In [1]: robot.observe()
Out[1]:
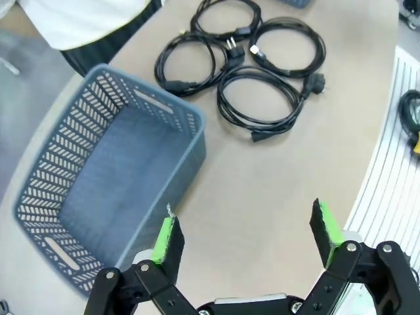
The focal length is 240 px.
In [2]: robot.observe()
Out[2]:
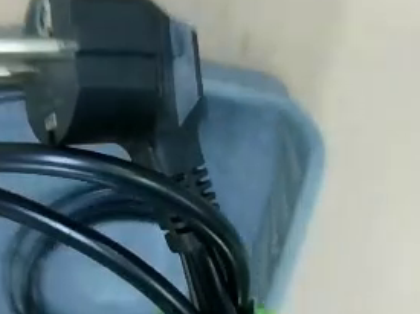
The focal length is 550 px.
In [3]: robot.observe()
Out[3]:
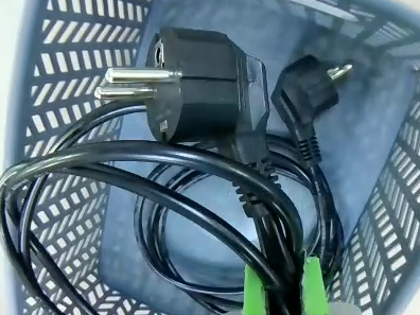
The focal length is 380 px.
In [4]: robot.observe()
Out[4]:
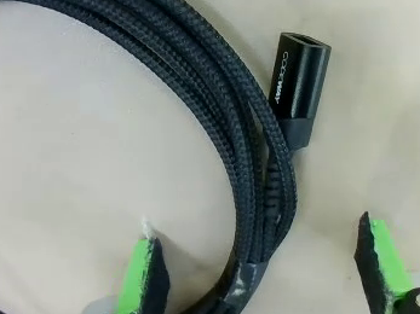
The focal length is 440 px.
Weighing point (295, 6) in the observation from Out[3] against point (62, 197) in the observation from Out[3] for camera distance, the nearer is point (295, 6) in the observation from Out[3].
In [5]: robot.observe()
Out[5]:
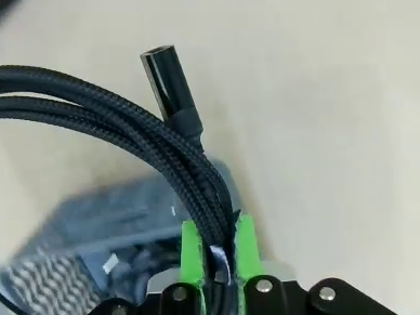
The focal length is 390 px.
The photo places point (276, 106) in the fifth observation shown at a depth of 35.6 cm.
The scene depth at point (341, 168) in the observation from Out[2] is 34.0 cm.
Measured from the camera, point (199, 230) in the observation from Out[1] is 38.9 cm away.
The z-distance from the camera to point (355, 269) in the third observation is 23.8 cm.
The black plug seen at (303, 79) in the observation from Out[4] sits 11.8 cm from the camera.
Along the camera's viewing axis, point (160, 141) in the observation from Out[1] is 42.9 cm out.
